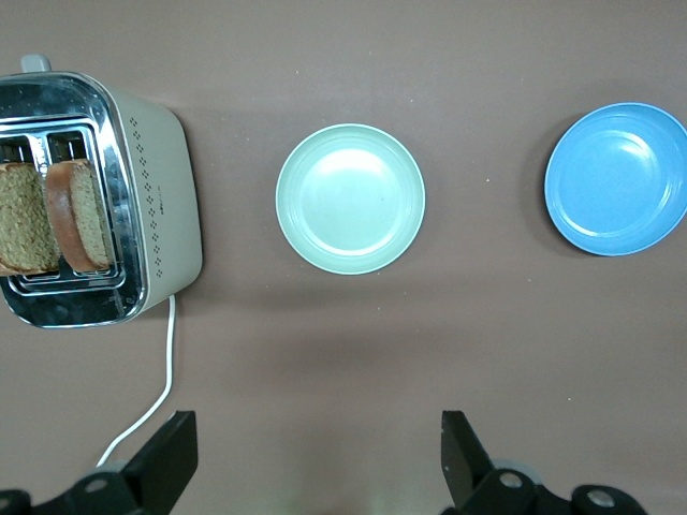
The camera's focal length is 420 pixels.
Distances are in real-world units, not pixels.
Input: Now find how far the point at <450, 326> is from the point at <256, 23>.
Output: Around 494 mm.
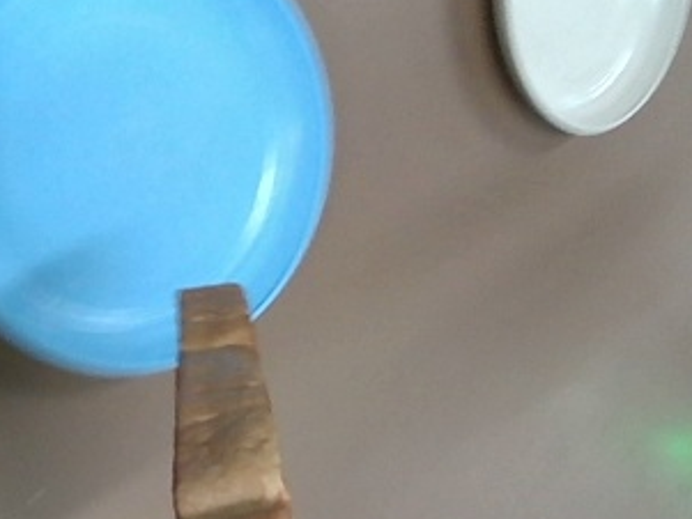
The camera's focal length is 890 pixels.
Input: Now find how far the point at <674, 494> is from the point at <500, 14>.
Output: Around 564 mm.
